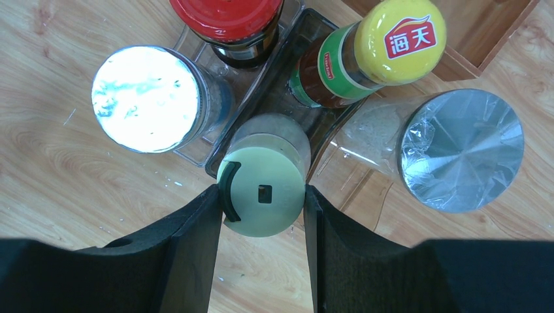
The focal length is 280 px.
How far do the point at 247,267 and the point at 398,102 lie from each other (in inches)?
9.75

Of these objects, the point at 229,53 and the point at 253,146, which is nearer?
the point at 253,146

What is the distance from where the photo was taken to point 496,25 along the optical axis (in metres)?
0.263

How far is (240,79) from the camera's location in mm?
292

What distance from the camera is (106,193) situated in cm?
31.0

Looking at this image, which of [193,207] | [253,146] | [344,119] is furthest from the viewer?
[344,119]

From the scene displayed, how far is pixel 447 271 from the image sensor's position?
3.2cm

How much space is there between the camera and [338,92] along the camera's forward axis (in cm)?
16.2

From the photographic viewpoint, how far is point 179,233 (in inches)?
3.25

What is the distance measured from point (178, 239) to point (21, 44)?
0.332m

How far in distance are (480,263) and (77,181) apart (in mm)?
365

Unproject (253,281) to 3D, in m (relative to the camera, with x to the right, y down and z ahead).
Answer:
(-0.025, 0.151, 0.334)

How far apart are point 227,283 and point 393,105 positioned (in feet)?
0.898

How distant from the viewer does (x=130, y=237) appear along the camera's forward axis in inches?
3.12

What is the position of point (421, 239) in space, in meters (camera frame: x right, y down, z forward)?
(0.173, 0.100, 0.330)

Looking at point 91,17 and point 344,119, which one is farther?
point 91,17

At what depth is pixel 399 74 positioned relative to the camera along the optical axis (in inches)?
4.23
